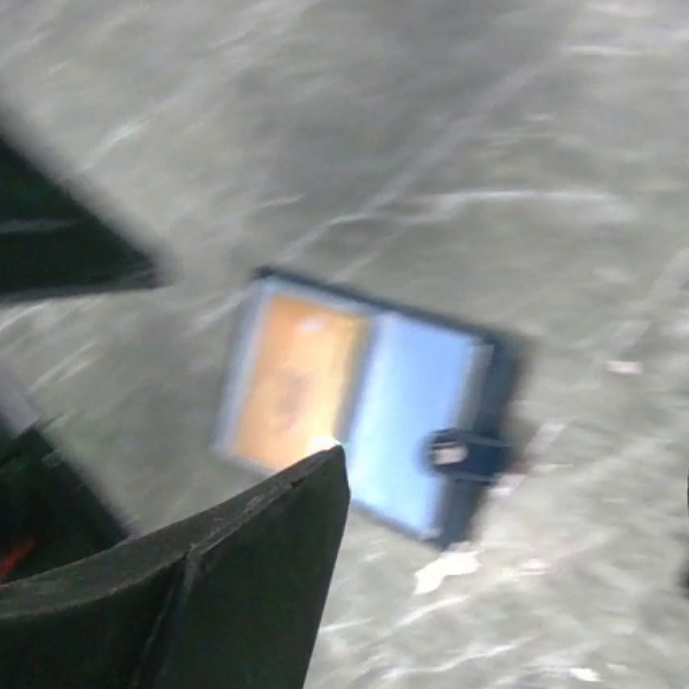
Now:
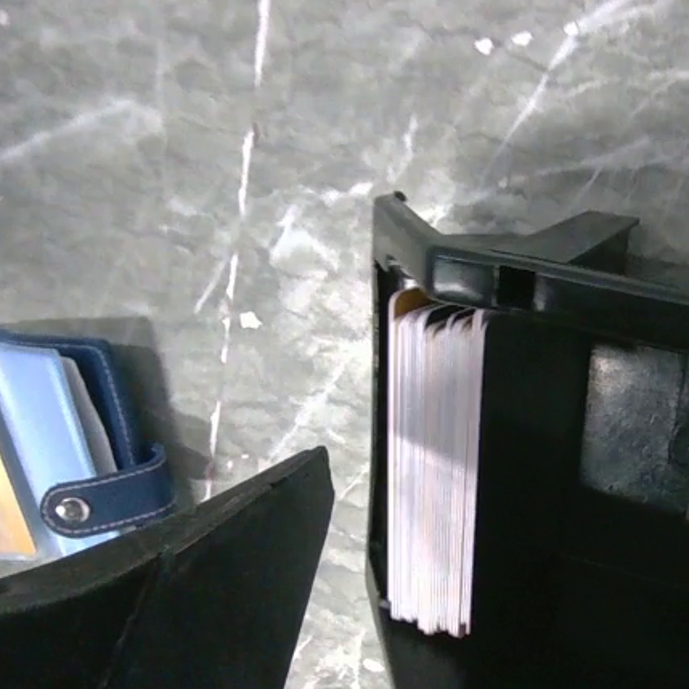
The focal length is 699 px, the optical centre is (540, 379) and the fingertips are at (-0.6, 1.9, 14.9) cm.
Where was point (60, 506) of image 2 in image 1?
[444, 445]
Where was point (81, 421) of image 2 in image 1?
[465, 393]
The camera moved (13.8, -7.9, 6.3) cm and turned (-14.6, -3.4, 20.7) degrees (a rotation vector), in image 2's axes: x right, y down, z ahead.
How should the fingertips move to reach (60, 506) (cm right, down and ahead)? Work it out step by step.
In image 1: (444, 445)
Lens distortion: small
Without the rotation = (444, 445) rotated by (14.6, 3.4, -20.7) degrees = (483, 292)
Parallax in x = 483 - 60 = 423 px
Pixels from centre = 483 - 540 = -57 px
Depth = (focal length * move right - pixels from centre * move ahead) / parallax = (699 * 13.8 - (-57) * 6.3) / 423 = (9646.2 - (-359.1)) / 423 = 10005.3 / 423 = 23.7 cm
Right of the camera: about -16.5 cm
Down from the camera: about 4.4 cm
From the fingertips = (right, down, depth) - fingertips = (-16.5, 4.4, 23.7) - (-0.6, 1.9, 14.9) = (-15.9, 2.5, 8.8) cm
Would the fingertips close on that exact spot? no
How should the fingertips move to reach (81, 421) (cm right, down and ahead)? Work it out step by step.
In image 1: (465, 393)
Lens distortion: small
Without the rotation = (465, 393) rotated by (14.6, 3.4, -20.7) degrees = (482, 235)
Parallax in x = 482 - 81 = 401 px
Pixels from centre = 482 - 540 = -58 px
Depth = (focal length * move right - pixels from centre * move ahead) / parallax = (699 * 13.8 - (-58) * 6.3) / 401 = (9646.2 - (-365.4)) / 401 = 10011.6 / 401 = 25.0 cm
Right of the camera: about -16.7 cm
Down from the camera: about 1.5 cm
From the fingertips = (right, down, depth) - fingertips = (-16.7, 1.5, 25.0) - (-0.6, 1.9, 14.9) = (-16.1, -0.4, 10.1) cm
Would the fingertips close on that exact spot? no
